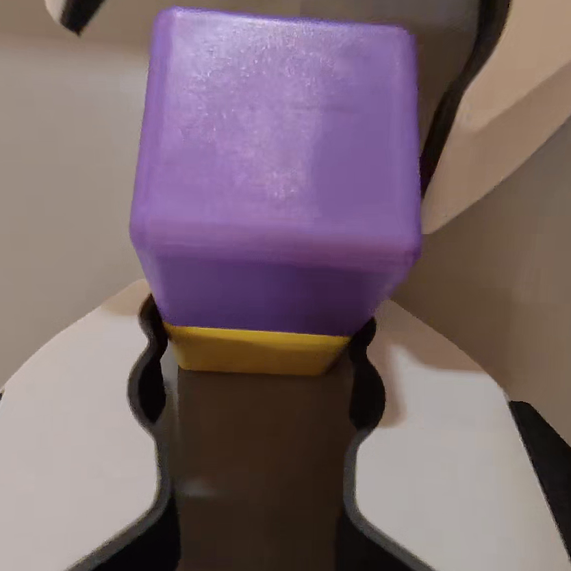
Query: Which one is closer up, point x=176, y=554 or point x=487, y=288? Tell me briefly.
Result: That's point x=176, y=554.
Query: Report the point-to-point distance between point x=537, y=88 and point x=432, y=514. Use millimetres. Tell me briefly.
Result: Somewhere around 65 mm.
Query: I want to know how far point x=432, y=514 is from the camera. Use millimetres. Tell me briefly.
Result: Its depth is about 70 mm.
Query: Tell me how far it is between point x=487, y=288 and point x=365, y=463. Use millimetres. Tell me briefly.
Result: Around 109 mm, point to point.
